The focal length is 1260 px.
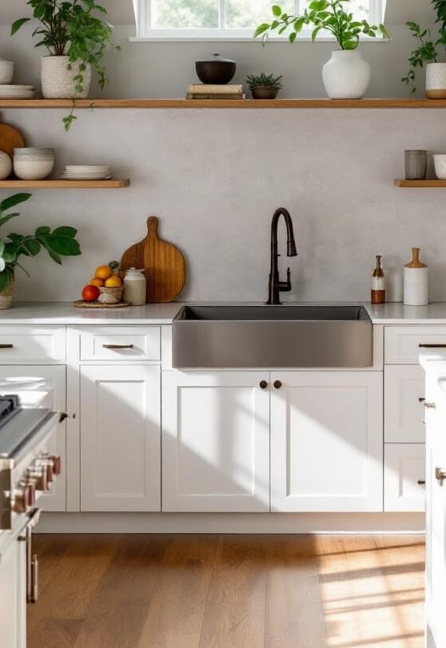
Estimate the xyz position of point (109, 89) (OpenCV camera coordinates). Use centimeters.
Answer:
(-51, -106, 577)

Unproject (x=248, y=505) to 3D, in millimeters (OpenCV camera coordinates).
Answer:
(104, 753, 5214)

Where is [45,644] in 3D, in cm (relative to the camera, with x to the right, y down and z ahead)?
(-56, 101, 397)

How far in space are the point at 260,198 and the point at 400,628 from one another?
91.2 inches

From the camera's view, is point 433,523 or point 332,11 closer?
point 433,523

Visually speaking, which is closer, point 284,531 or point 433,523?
point 433,523

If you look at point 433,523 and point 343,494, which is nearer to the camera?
point 433,523

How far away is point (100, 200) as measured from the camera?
5839mm

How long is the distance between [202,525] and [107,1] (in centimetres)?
233

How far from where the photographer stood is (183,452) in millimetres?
5192

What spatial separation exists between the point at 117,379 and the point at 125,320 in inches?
9.7

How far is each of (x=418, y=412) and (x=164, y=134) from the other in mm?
1746

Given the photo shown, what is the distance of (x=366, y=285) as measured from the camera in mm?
5789

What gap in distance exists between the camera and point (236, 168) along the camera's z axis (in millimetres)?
5760

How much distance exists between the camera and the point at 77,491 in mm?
5213

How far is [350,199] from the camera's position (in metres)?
5.76

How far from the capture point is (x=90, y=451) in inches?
205

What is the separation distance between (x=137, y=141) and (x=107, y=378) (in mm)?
1214

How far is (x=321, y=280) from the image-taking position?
5.79 metres

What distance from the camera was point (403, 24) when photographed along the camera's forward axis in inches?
223

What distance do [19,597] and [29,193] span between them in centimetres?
289
